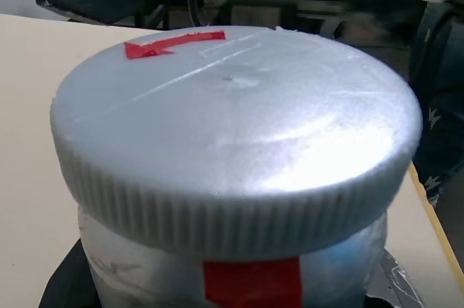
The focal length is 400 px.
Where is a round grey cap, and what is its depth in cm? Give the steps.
Location: (261, 144)
Edge pixels: (55, 143), (416, 143)
Size in the image = 416 - 55 = 361 px
Physical size ~ 5.4 cm
Distance = focal length * physical size / size in the image = 400 * 5.4 / 361 = 6.0 cm
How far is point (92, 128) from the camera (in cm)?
6.1
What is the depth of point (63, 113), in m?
0.06
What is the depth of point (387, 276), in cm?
8.0
